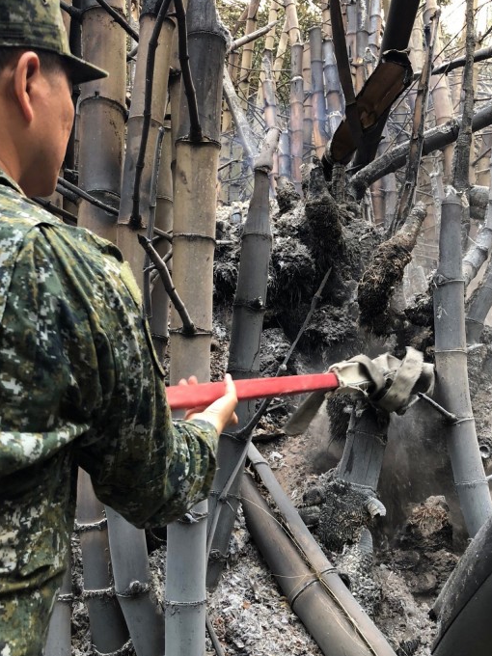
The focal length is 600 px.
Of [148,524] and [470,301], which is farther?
[470,301]

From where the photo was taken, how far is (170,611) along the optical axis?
6.34 feet

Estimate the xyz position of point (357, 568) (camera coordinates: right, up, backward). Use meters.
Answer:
(0.53, -1.15, -2.84)

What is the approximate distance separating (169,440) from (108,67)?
1669 millimetres

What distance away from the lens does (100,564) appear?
90.3 inches

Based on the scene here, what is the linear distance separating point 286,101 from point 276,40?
1.08 metres

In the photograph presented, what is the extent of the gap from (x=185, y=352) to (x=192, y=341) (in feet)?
0.14

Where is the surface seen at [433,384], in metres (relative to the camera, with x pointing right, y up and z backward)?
(0.89, -0.27, -2.84)

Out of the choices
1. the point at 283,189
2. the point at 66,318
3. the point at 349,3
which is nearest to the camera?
the point at 66,318

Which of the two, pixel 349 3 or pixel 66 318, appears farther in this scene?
pixel 349 3

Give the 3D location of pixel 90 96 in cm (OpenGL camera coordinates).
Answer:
(-56, 83, -215)

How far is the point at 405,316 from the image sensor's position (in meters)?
3.66

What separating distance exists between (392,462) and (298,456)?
0.56 m

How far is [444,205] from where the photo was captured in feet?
9.58

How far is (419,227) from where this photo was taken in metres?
3.11

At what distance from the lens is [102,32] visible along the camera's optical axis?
220 cm

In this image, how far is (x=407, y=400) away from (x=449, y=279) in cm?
64

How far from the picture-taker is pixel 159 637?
221 centimetres

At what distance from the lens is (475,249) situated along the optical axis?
332 centimetres

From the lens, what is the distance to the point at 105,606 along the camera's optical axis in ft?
7.56

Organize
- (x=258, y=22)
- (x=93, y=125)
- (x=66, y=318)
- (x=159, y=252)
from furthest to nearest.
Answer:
(x=258, y=22)
(x=159, y=252)
(x=93, y=125)
(x=66, y=318)

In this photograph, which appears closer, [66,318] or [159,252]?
[66,318]

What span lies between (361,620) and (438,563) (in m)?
0.88
